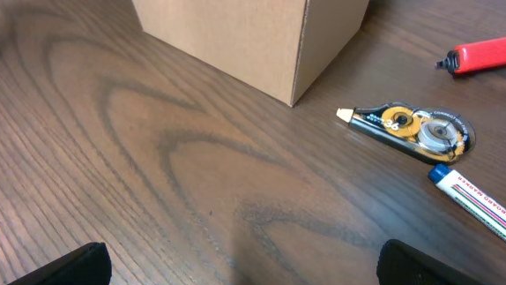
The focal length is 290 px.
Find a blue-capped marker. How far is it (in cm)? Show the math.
Location: (479, 204)
Edge pixels: (474, 216), (490, 196)
Size in pixels = √((490 − 474)² + (216 − 196)²) = 26 px
Real size ≈ 1.6 cm
Depth = focal length × real size / size in pixels = 290 × 1.6 / 26 = 17.8 cm
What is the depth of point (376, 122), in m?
0.222
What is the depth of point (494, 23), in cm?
29.6
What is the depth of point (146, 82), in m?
0.273
